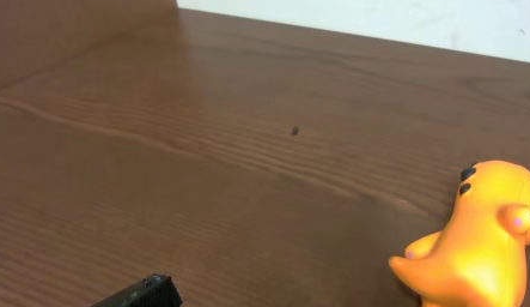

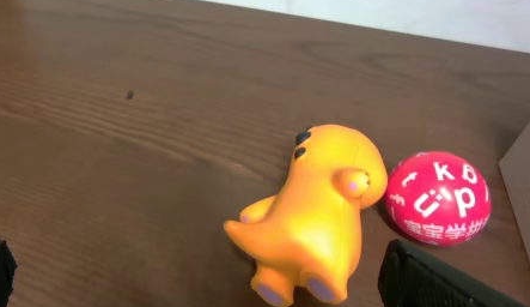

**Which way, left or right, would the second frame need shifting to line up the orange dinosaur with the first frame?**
right

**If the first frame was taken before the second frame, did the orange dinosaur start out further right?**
yes

